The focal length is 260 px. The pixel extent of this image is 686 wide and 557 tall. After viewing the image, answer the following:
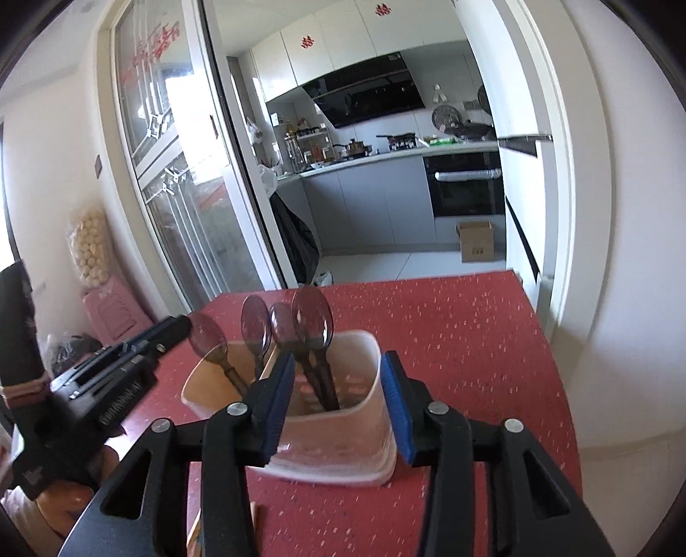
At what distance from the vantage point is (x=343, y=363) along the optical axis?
0.212 meters

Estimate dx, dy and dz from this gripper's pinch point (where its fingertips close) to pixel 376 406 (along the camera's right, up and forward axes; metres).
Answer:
(0.023, -0.032, 0.018)

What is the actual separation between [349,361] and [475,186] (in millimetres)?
1743

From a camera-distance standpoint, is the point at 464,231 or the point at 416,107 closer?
the point at 464,231

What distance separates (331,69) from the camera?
4.986ft

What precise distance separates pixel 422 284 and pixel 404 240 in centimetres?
155.7

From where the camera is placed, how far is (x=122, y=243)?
1.033m

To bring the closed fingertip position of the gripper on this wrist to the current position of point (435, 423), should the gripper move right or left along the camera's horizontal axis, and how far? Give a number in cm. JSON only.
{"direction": "right", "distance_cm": 3.0}

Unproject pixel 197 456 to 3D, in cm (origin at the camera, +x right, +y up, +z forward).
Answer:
(-4.4, -5.2, 6.3)

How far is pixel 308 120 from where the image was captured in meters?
2.187

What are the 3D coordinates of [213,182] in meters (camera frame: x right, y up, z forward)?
(-0.336, 0.302, 0.623)

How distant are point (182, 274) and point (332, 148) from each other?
1.818 m

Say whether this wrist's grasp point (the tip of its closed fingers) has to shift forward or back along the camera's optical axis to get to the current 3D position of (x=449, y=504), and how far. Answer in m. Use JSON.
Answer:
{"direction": "back", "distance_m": 0.088}

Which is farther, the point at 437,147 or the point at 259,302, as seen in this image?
the point at 437,147

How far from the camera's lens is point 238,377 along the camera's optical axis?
220mm

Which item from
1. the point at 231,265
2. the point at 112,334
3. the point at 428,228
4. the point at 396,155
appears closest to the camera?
the point at 231,265

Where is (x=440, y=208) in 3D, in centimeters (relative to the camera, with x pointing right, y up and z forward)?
(73.2, 58.9, 168.1)

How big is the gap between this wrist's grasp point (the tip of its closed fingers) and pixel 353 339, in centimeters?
6.8

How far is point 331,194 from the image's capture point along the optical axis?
2.022 m

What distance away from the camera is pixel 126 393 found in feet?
0.301

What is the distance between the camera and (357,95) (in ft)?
5.943

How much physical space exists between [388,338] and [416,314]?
6.8 cm

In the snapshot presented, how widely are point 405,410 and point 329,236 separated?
2231 millimetres

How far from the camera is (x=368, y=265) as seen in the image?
1.984 meters

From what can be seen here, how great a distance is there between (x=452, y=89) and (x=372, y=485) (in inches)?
94.99

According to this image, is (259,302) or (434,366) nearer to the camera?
(259,302)

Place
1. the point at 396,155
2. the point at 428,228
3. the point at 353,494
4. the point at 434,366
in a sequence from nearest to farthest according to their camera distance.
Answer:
the point at 353,494 → the point at 434,366 → the point at 396,155 → the point at 428,228
